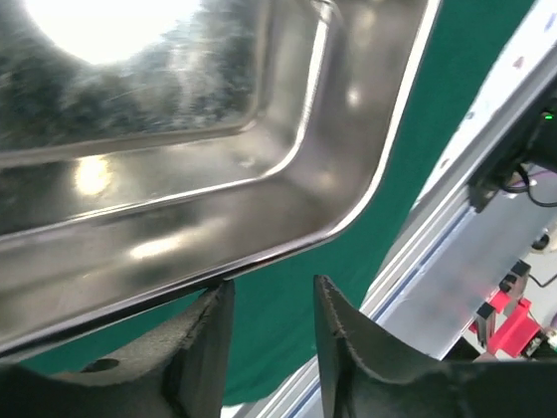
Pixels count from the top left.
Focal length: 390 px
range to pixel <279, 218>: 0.16 m
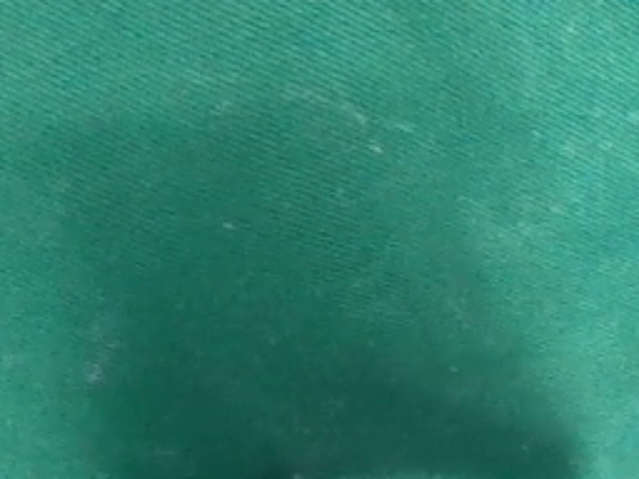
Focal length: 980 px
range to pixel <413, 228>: 0.13 m
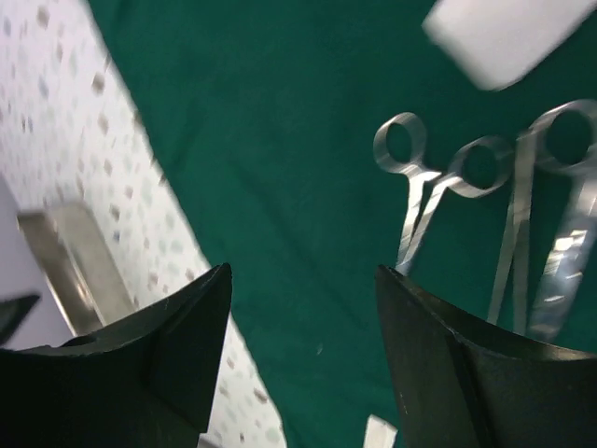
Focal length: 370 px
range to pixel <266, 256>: 0.29 m
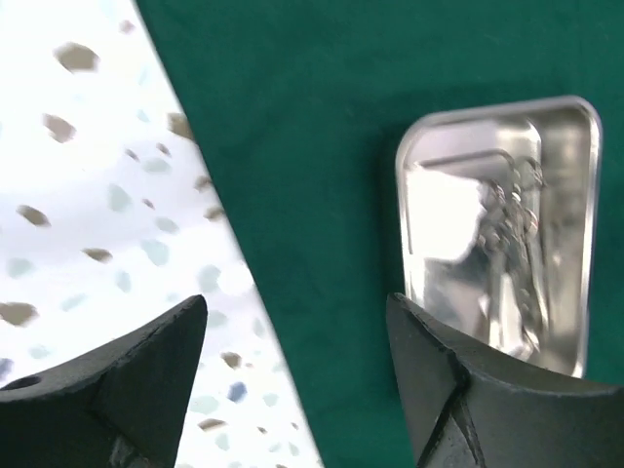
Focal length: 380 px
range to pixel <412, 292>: 0.29 m
